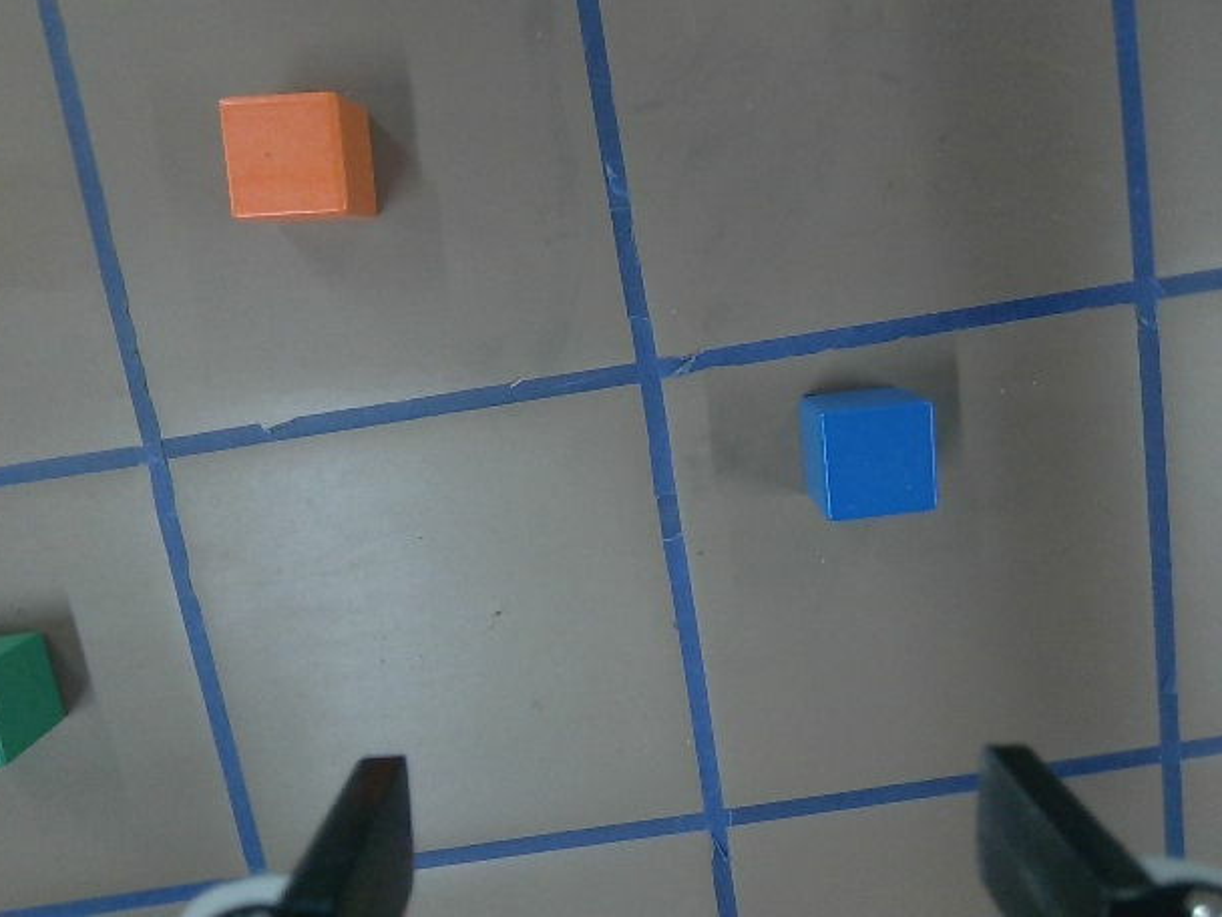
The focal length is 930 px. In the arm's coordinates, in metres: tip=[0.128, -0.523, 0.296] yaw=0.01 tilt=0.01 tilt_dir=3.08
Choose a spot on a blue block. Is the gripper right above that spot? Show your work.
Blue block: pixel (867, 439)
Where the gripper would land: (653, 484)
Offset right in the image ~ 0.092 m
Offset up in the image ~ 0.026 m
Image right, in the arm's axes = (cos(yaw), sin(yaw)) = (cos(0.01), sin(0.01)) = (1.000, 0.010)
Image up, in the arm's axes = (-sin(yaw), cos(yaw)) = (-0.010, 1.000)
Move = offset right * image right + offset up * image up = 0.092 * (1.000, 0.010) + 0.026 * (-0.010, 1.000) = (0.092, 0.027) m
Target = tip + move = (0.128, -0.523) + (0.092, 0.027) = (0.220, -0.496) m
Distance to move = sqrt(0.092**2 + 0.027**2) = 0.096 m
Lined up (within 0.02 m)? 0.096 >= 0.02, so no
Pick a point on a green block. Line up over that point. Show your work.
Green block: pixel (19, 706)
Where the gripper would land: (653, 484)
Offset right in the image ~ -0.309 m
Offset up in the image ~ -0.099 m
Image right, in the arm's axes = (cos(yaw), sin(yaw)) = (cos(0.01), sin(0.01)) = (1.000, 0.010)
Image up, in the arm's axes = (-sin(yaw), cos(yaw)) = (-0.010, 1.000)
Move = offset right * image right + offset up * image up = -0.309 * (1.000, 0.010) + (-0.099) * (-0.010, 1.000) = (-0.308, -0.102) m
Target = tip + move = (0.128, -0.523) + (-0.308, -0.102) = (-0.180, -0.625) m
Distance to move = sqrt((-0.308)**2 + (-0.102)**2) = 0.324 m
Already lined up (within 0.02 m)? 0.324 >= 0.02, so no
